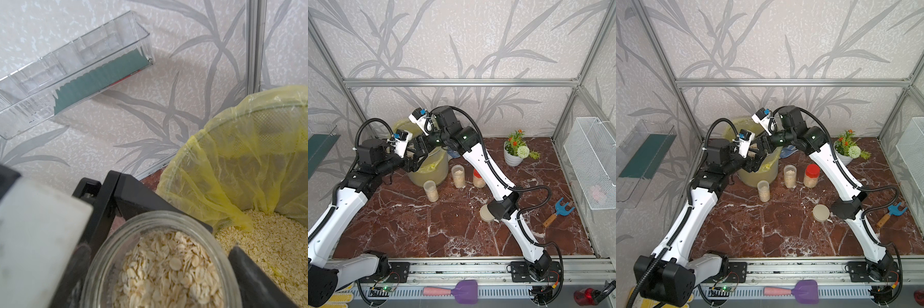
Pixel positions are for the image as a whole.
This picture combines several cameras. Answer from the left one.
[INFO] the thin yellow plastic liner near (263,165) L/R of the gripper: Right.
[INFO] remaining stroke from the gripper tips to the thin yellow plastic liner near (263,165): 0.19 meters.
